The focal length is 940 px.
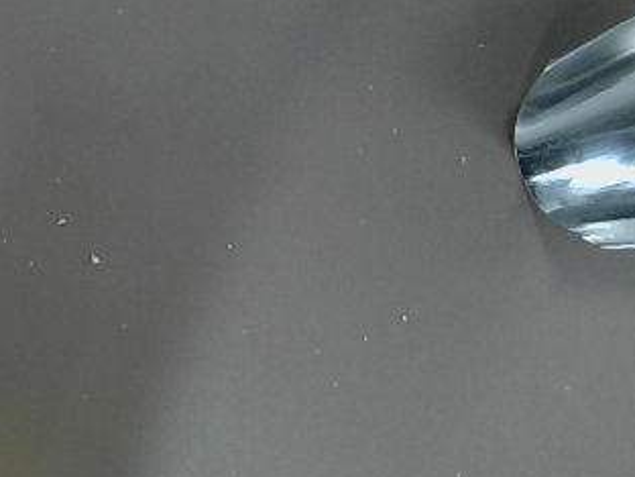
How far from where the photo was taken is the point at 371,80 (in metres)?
0.35

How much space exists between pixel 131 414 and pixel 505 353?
0.14 meters

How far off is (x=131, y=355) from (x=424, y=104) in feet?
0.47

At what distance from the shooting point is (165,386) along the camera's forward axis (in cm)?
35.4

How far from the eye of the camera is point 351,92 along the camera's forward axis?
35.5 centimetres

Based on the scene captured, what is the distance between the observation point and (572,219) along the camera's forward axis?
0.36 m

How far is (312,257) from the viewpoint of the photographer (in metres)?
0.36

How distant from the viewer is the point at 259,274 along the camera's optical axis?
35.5cm

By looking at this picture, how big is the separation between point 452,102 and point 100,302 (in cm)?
15.2

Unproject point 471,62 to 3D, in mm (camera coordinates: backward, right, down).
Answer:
(-358, 57, -66)

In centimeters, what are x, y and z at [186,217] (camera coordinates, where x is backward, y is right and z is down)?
(-35.2, -4.9, -0.8)

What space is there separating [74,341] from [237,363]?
0.06 m

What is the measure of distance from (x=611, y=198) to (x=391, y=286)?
0.276 ft

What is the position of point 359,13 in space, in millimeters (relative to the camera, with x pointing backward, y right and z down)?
(-354, 16, -84)

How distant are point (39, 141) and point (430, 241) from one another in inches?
5.98

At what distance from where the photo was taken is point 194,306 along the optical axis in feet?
1.16

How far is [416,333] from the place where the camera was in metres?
0.36

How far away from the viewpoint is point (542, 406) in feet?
1.20
